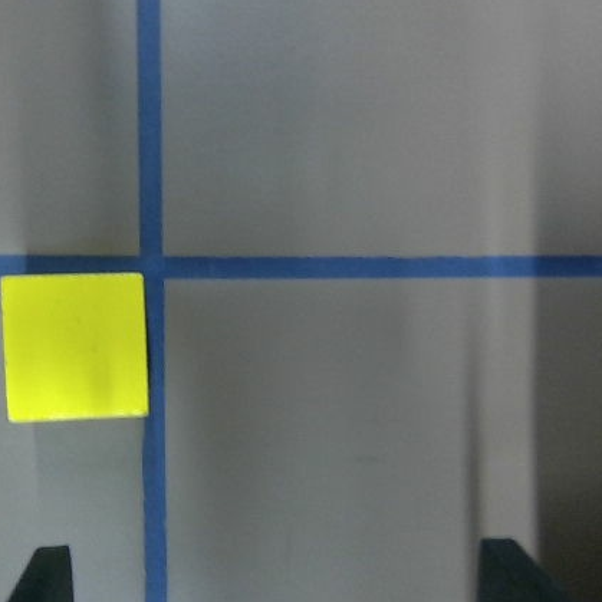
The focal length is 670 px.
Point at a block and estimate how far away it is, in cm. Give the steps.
Pixel: (73, 329)
Opposite edges: (71, 274), (79, 418)
Size in the image = √((79 - 71)² + (418 - 274)²) = 144 px
True size ≈ 5.1 cm
Depth = focal length × true size / size in the image = 670 × 5.1 / 144 = 23.7 cm
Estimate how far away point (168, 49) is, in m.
0.282
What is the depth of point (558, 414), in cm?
31.0
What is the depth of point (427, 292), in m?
0.300
